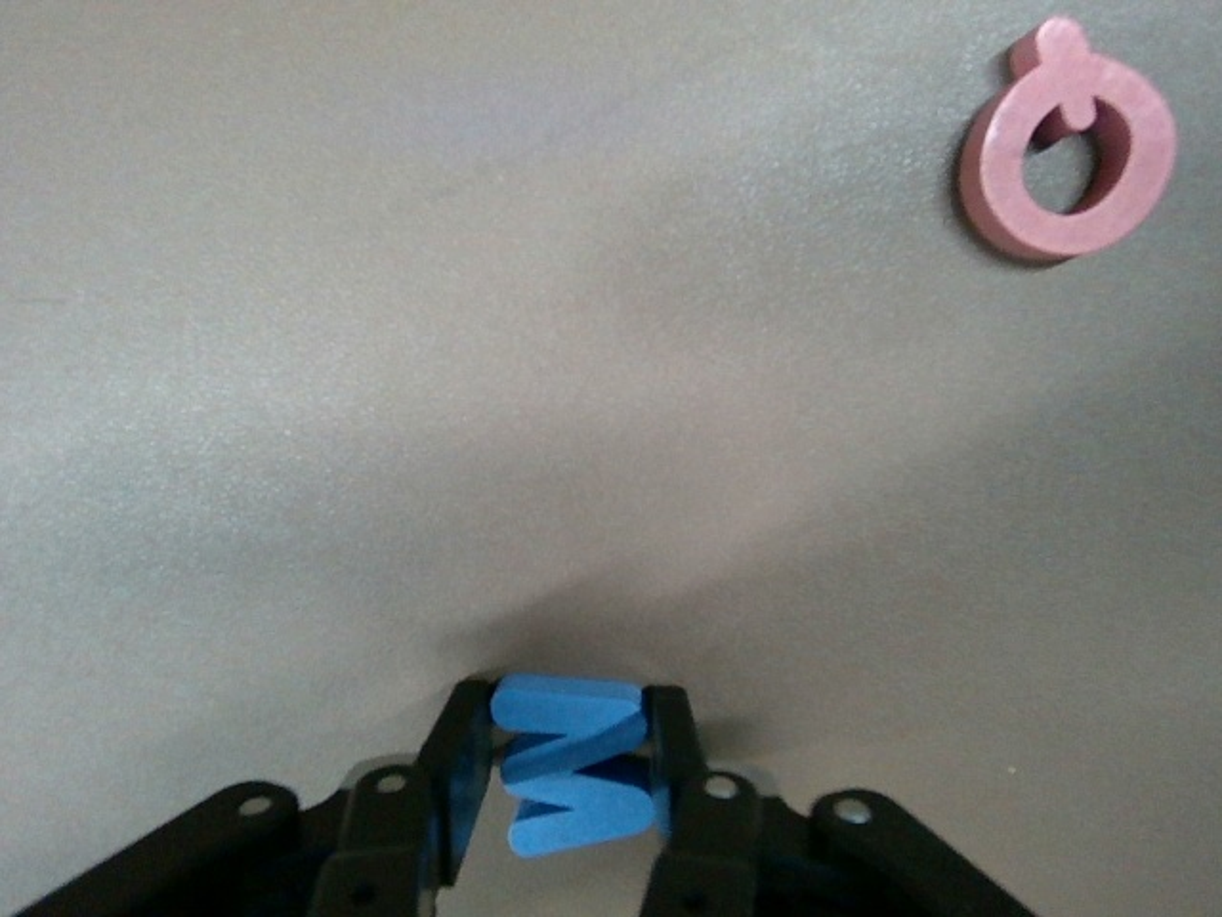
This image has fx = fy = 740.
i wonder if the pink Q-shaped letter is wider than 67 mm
Nope
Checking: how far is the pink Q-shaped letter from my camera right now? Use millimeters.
~125 mm
